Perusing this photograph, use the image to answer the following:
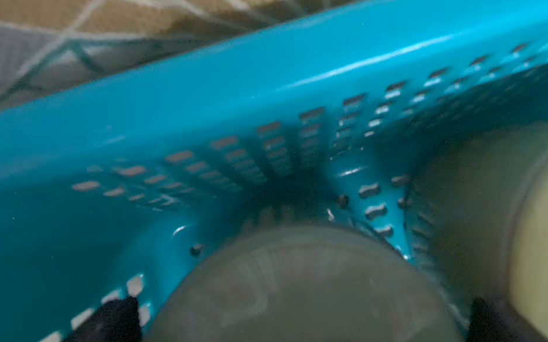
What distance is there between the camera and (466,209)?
0.116m

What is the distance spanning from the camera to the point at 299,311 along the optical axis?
8.5 centimetres

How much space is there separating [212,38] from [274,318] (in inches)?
2.20

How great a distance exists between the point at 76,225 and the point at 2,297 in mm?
21

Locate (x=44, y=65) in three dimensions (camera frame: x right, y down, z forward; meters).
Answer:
(-0.047, -0.021, 0.082)

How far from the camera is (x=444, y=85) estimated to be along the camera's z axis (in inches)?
3.96

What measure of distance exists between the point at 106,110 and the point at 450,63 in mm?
71

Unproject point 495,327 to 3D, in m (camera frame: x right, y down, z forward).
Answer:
(0.048, 0.031, 0.088)

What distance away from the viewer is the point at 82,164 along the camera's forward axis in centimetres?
7.9

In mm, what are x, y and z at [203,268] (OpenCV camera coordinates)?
(-15, 19, 94)

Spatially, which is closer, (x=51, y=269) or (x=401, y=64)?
(x=401, y=64)

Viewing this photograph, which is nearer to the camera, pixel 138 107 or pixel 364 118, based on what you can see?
pixel 138 107

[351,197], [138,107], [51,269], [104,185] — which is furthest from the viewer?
[351,197]

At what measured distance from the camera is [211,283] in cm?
9.0

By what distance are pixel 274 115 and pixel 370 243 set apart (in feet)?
0.111

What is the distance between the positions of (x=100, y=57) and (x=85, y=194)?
3.1 centimetres

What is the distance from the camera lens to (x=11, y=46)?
0.249ft

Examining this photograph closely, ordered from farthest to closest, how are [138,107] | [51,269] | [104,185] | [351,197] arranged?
[351,197] > [51,269] > [104,185] > [138,107]

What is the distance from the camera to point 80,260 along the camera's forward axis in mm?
135

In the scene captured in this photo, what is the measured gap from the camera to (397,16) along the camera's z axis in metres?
0.071

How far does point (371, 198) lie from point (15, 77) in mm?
137

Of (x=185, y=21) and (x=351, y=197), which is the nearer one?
(x=185, y=21)

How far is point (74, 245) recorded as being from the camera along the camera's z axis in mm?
130
